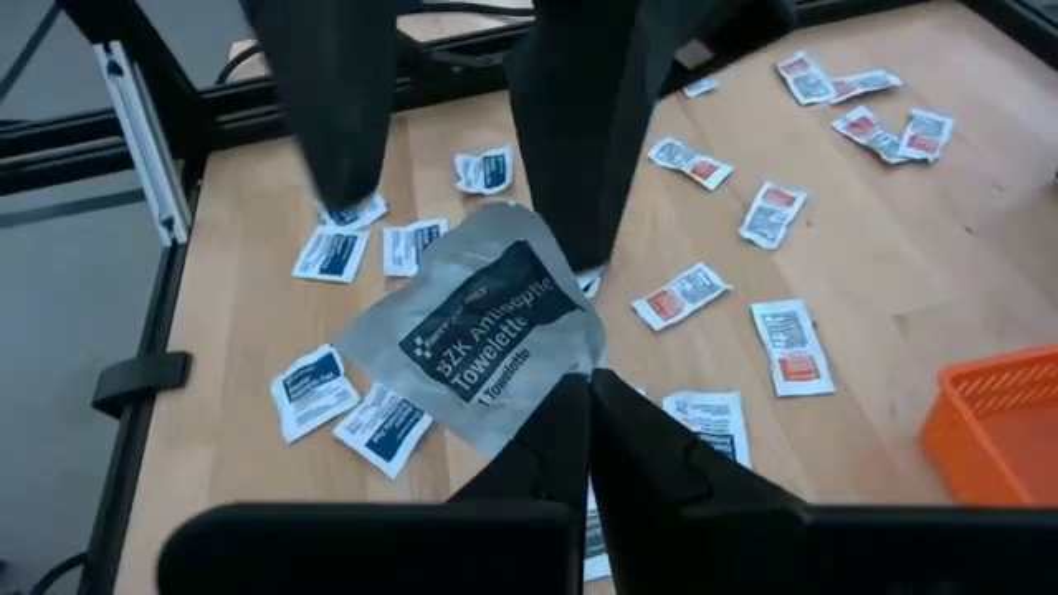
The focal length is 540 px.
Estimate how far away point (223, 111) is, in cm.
49.6
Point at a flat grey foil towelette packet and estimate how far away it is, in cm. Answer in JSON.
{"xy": [495, 344], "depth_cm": 10.9}
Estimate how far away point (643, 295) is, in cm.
35.2
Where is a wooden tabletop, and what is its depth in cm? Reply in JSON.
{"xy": [860, 432], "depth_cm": 28.9}
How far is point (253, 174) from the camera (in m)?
0.464
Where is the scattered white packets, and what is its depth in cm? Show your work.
Position in the image: (333, 384)
Opposite edges: (277, 411), (345, 372)
Size in pixels = √((345 − 277)² + (411 − 372)²) = 78 px
Actual size ≈ 4.7 cm
Distance from the camera = focal length × actual size / size in pixels = 540 × 4.7 / 78 = 32.5 cm
